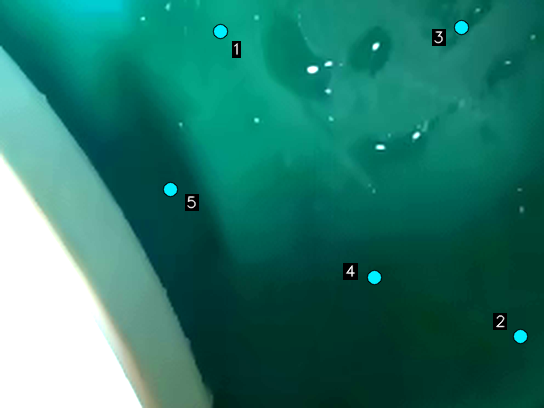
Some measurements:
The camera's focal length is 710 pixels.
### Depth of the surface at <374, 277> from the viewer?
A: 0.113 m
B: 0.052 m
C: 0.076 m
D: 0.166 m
C: 0.076 m

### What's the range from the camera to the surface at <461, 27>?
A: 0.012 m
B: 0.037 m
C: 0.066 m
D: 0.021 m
C: 0.066 m

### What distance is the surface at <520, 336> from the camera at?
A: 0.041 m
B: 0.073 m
B: 0.073 m

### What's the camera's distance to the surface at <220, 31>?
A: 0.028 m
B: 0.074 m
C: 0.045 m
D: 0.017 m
B: 0.074 m

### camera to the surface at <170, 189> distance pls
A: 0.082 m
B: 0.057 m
A: 0.082 m

